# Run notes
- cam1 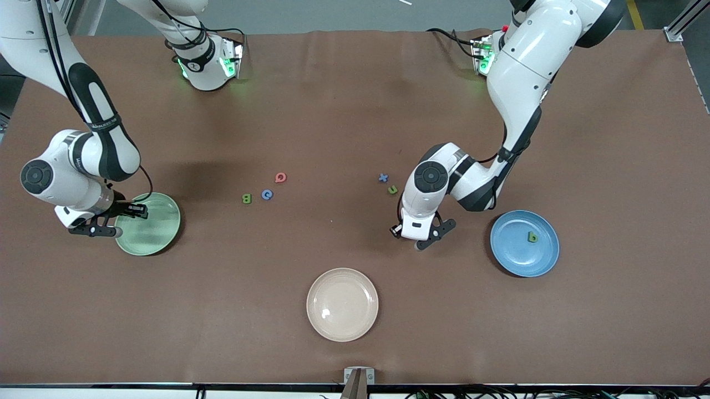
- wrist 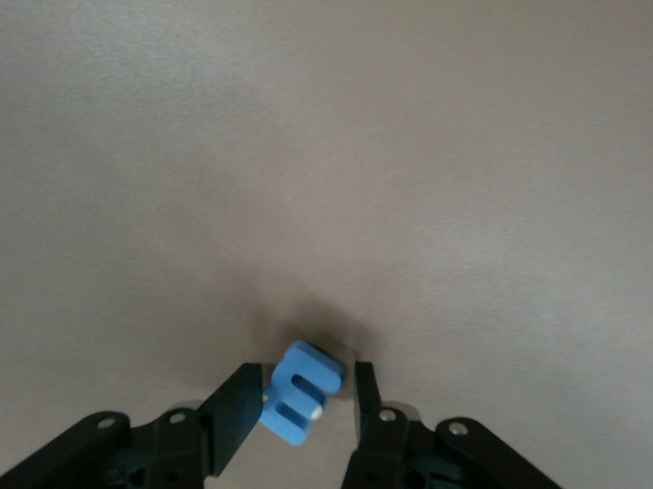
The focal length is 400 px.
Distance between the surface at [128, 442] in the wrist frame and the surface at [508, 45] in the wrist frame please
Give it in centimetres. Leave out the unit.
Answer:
17.9
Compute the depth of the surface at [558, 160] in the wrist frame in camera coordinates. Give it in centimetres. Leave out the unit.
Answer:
15.1
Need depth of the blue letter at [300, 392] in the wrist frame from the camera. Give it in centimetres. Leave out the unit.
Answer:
14.7
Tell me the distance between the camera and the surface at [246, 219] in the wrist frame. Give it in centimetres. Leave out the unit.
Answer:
15.2
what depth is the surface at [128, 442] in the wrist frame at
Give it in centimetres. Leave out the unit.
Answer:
10.4
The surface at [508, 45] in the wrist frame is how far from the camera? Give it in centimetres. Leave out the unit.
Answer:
14.5
